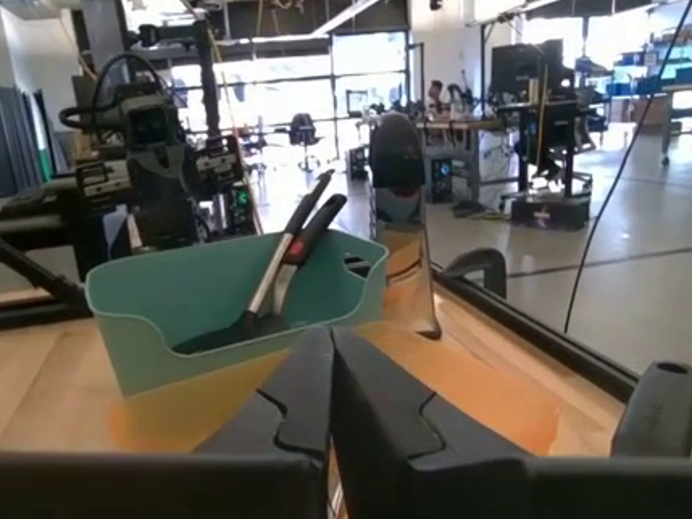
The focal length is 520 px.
- point 555,252 depth estimate: 135.0 inches.
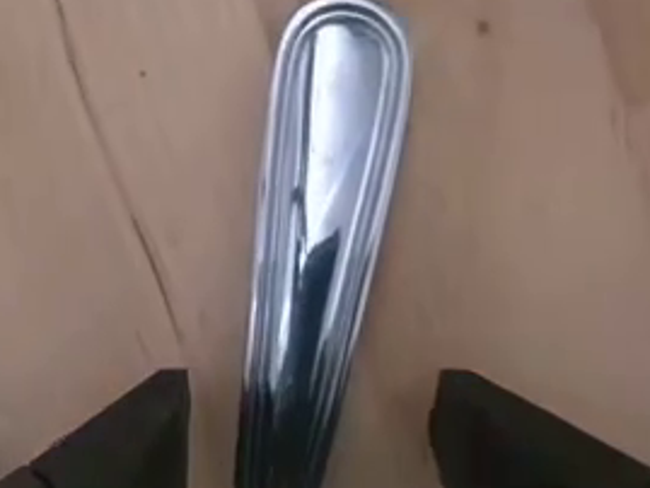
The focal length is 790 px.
- point 361,85 depth estimate: 4.5 inches.
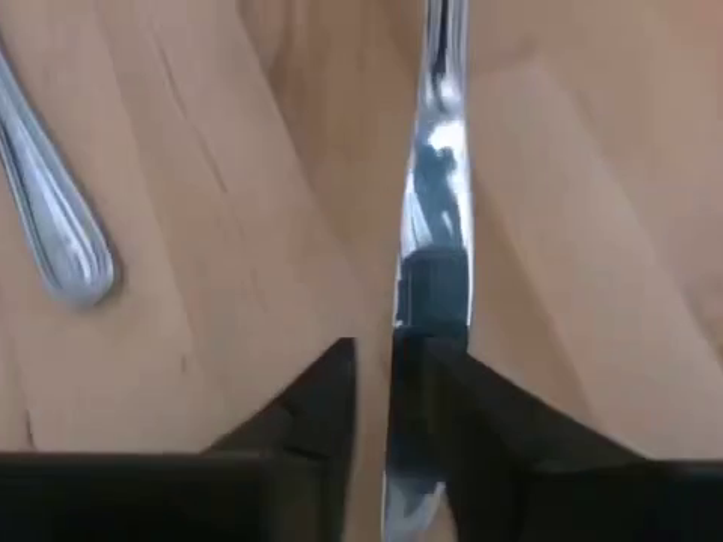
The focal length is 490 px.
- point 303,56 depth estimate: 6.5 inches.
